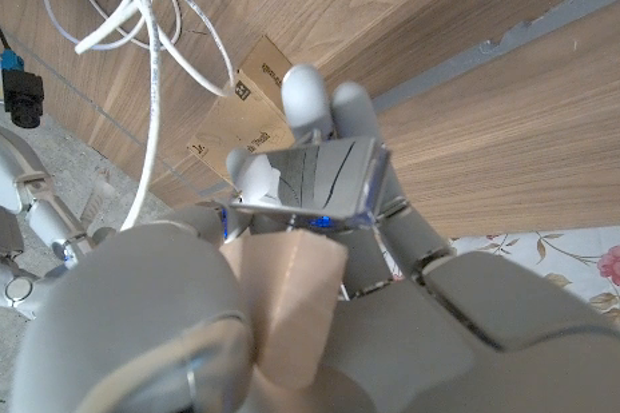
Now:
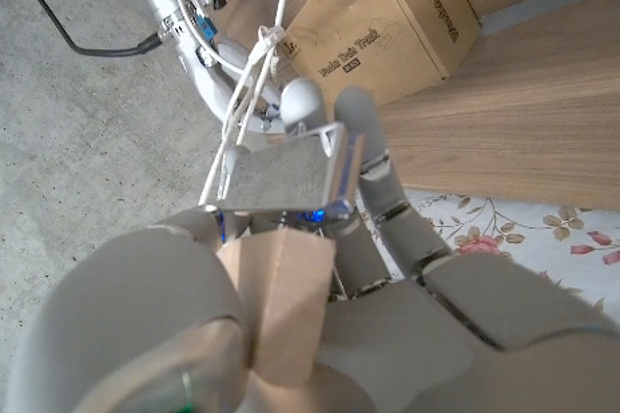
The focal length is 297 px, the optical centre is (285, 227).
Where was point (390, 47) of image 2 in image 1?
[280, 143]
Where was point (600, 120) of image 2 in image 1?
[438, 176]
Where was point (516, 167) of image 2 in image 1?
hidden
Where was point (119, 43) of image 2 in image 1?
hidden
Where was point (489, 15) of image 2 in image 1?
hidden
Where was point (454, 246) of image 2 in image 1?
hidden
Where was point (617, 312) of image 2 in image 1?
hidden
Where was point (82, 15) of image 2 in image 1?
out of view
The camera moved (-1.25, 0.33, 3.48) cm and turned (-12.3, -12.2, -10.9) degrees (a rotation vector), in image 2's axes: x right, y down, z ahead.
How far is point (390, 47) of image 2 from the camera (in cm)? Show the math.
In image 1: (280, 143)
Lens distortion: small, but non-square pixels can throw off triangulation
Depth: about 31.2 cm
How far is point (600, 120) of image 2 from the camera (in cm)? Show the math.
In image 1: (438, 176)
Lens distortion: small, but non-square pixels can throw off triangulation
Depth: about 30.1 cm
